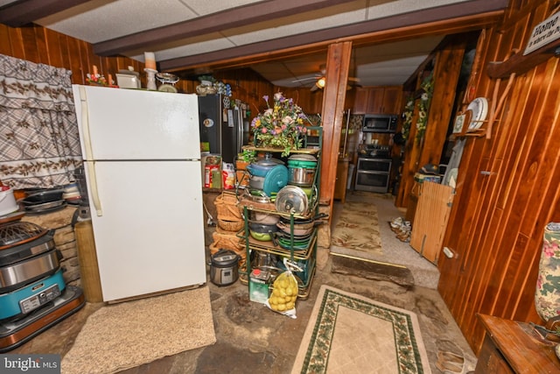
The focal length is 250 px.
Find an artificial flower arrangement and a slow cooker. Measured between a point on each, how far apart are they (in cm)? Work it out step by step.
Artificial flower arrangement: pixel (424, 106), depth ≈ 318.4 cm
Slow cooker: pixel (224, 267), depth ≈ 218.5 cm
Gap across the image ≈ 290.4 cm
Depth gap = 318.4 - 218.5 = 99.9 cm
Total distance = √(gap across the image² + depth gap²) = √(290.4² + 99.9²) = 307.1 cm
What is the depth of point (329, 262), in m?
2.44
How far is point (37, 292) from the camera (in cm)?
169.7
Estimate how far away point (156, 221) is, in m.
1.97
